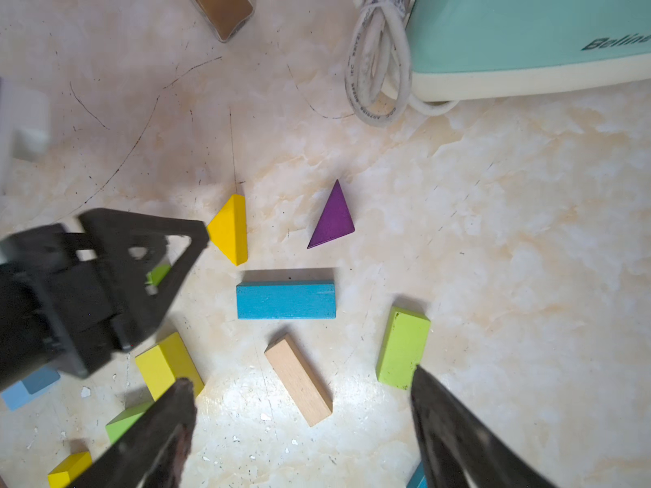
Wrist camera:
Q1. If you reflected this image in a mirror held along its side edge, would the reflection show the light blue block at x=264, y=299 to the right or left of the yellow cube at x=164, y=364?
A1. Left

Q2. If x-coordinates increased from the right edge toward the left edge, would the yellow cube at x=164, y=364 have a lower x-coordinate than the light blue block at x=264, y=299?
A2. No

